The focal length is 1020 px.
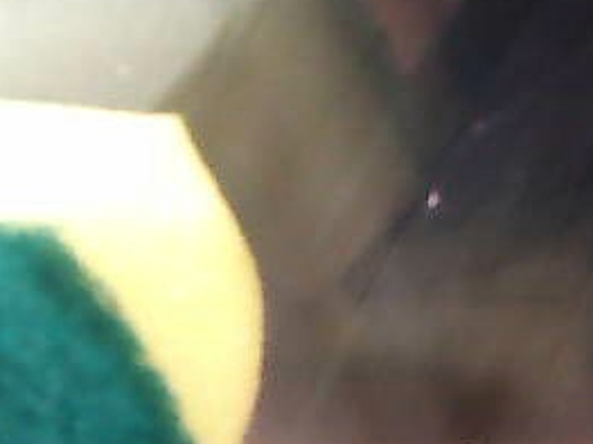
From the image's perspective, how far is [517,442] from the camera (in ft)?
1.45

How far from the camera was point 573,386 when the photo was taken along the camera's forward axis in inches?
18.07

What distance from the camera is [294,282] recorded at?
468 millimetres

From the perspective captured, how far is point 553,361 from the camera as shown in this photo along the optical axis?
0.46 metres

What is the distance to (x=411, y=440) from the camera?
435 millimetres

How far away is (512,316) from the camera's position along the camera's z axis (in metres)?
0.47

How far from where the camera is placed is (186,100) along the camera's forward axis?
51.5 centimetres
